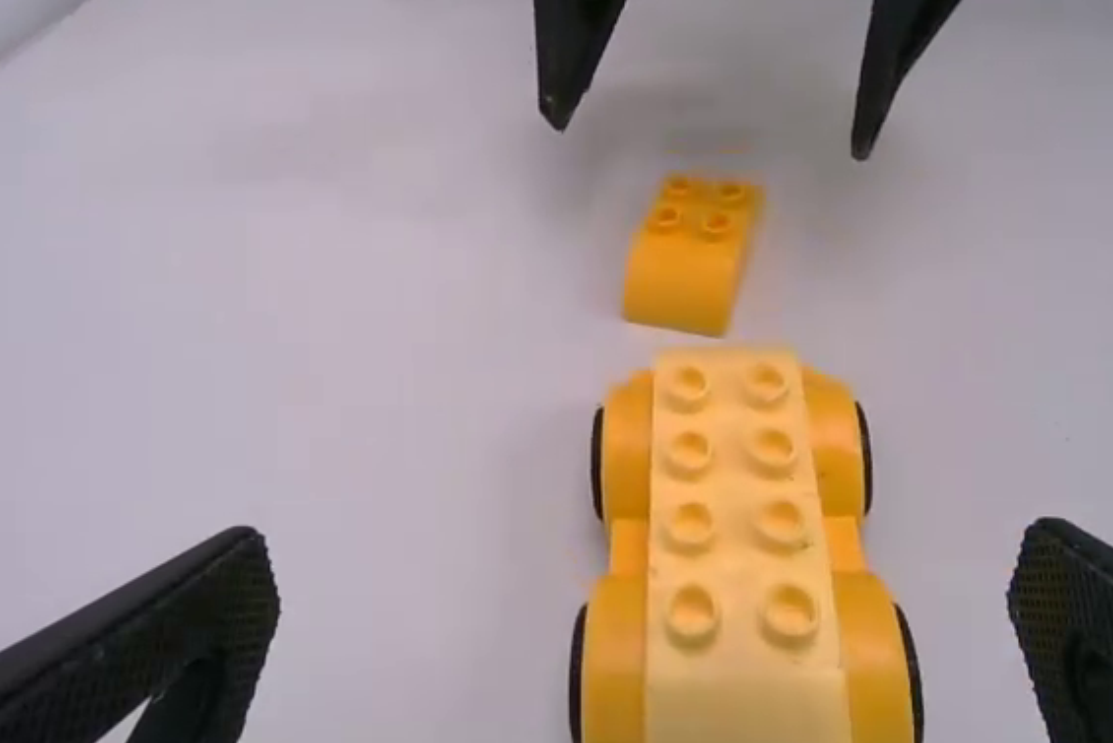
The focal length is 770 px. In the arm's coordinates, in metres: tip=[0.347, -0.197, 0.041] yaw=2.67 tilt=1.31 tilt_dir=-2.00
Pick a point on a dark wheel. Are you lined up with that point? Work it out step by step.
Dark wheel: at (578, 629)
Spot straight below the gripper: (680, 689)
Gap right in the picture: about -0.020 m
Gap up in the picture: about 0.018 m
Picture right, in the arm's axes = (cos(yaw), sin(yaw)) = (cos(2.67), sin(2.67)) = (-0.891, 0.454)
Picture up, in the arm's axes = (-sin(yaw), cos(yaw)) = (-0.454, -0.891)
Move = gap right * picture right + gap up * picture up = -0.020 * (-0.891, 0.454) + 0.018 * (-0.454, -0.891) = (0.010, -0.025) m
Goal = tip + move = (0.347, -0.197) + (0.010, -0.025) = (0.357, -0.222) m
Length of the move = sqrt(0.010^2 + (-0.025)^2) = 0.027 m
Lined up (within 0.02 m)? 0.027 >= 0.02, so no
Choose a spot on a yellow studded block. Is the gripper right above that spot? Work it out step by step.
Yellow studded block: at (692, 245)
Spot straight below the gripper: (680, 689)
Gap right in the picture: about 0.007 m
Gap up in the picture: about 0.128 m
Picture right, in the arm's axes = (cos(yaw), sin(yaw)) = (cos(2.67), sin(2.67)) = (-0.891, 0.454)
Picture up, in the arm's axes = (-sin(yaw), cos(yaw)) = (-0.454, -0.891)
Move = gap right * picture right + gap up * picture up = 0.007 * (-0.891, 0.454) + 0.128 * (-0.454, -0.891) = (-0.064, -0.111) m
Goal = tip + move = (0.347, -0.197) + (-0.064, -0.111) = (0.283, -0.308) m
Length of the move = sqrt((-0.064)^2 + (-0.111)^2) = 0.128 m
Lined up (within 0.02 m)? 0.128 >= 0.02, so no
